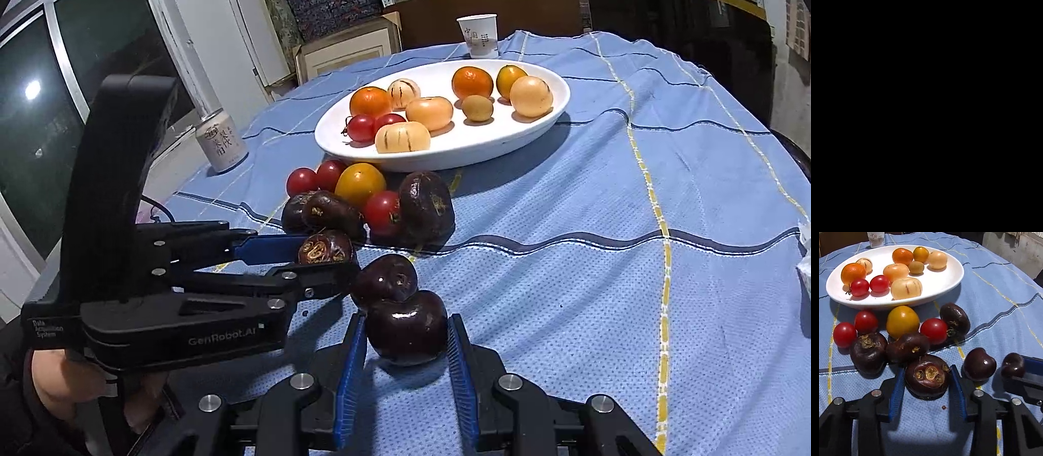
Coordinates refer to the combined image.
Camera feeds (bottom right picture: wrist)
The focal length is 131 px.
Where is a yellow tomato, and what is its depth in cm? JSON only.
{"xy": [903, 321], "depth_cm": 13.0}
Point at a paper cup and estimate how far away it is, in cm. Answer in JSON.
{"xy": [875, 238], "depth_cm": 35.0}
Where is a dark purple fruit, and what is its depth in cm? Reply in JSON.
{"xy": [928, 377], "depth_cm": 10.6}
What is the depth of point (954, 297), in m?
0.204
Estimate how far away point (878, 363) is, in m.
0.116
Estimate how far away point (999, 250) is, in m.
1.180
